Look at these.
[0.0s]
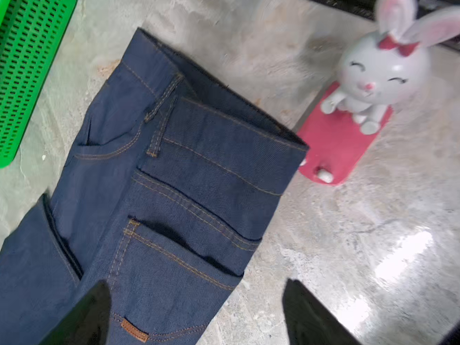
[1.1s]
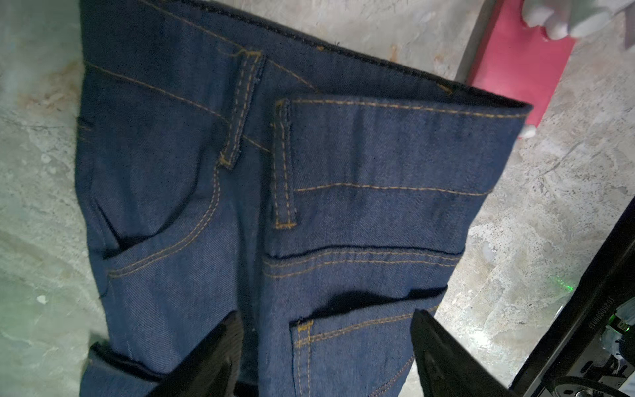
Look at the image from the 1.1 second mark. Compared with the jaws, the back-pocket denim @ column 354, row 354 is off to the right.
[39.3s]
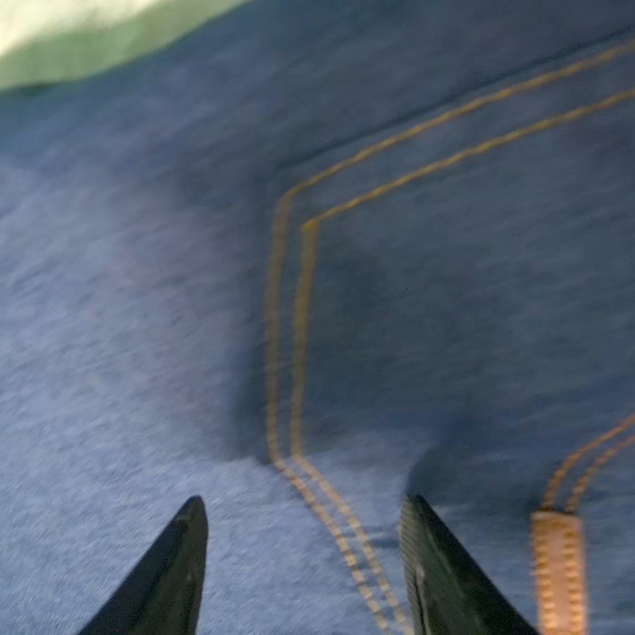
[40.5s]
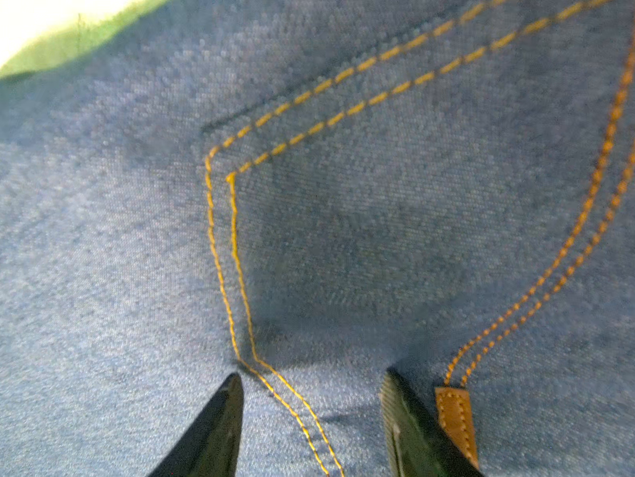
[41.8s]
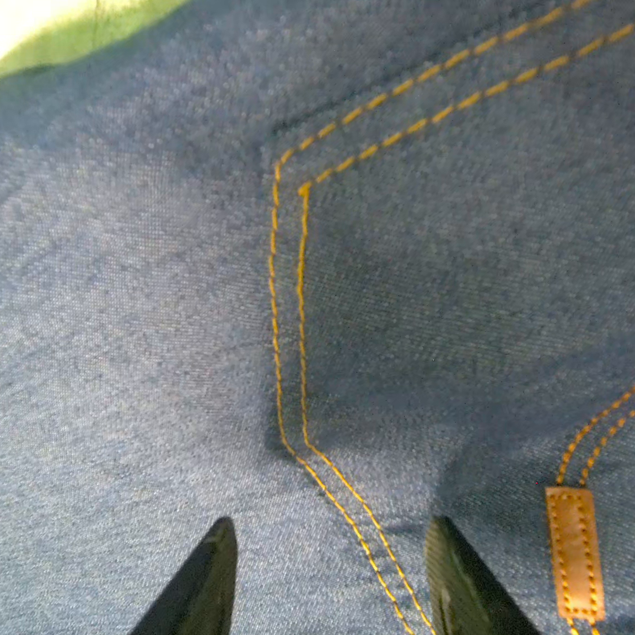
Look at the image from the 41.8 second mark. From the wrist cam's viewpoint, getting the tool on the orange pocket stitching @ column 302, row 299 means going up.
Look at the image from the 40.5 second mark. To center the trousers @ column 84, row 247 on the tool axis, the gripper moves 7 centimetres left and 5 centimetres up.
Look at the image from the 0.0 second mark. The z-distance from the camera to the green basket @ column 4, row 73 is 30 centimetres.
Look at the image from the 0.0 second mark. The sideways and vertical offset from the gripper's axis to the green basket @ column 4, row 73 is 24 centimetres left and 5 centimetres up.
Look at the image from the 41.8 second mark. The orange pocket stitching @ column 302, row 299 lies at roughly 9 centimetres from the camera.
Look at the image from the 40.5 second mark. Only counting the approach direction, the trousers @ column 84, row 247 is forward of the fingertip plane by 1 centimetre.
